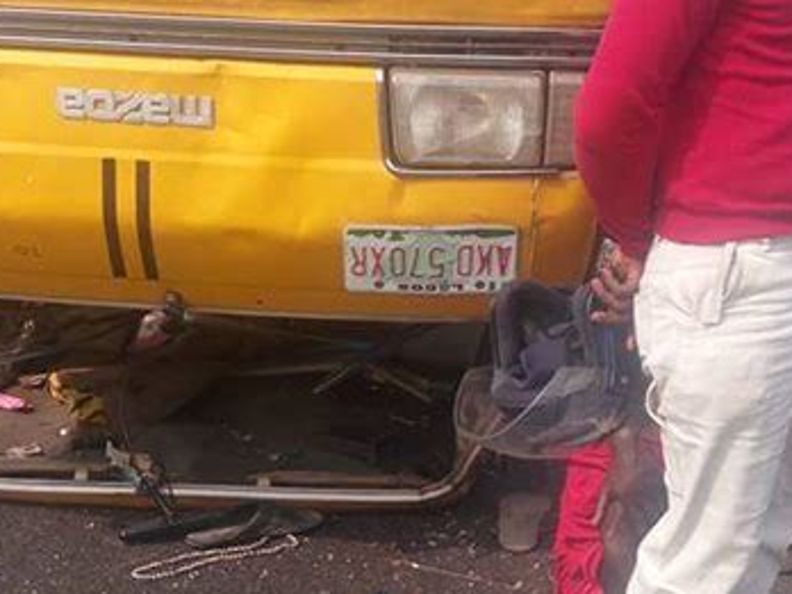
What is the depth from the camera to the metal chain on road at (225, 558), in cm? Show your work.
Edge pixels: (130, 576), (301, 536)
Real span across the view: about 41.2 cm
Span in pixels = sqrt((301 - 130)^2 + (576 - 536)^2) = 176 px
Focal length: about 1570 px
Distance = focal length * real span / span in pixels = 1570 * 41.2 / 176 = 367.5 cm
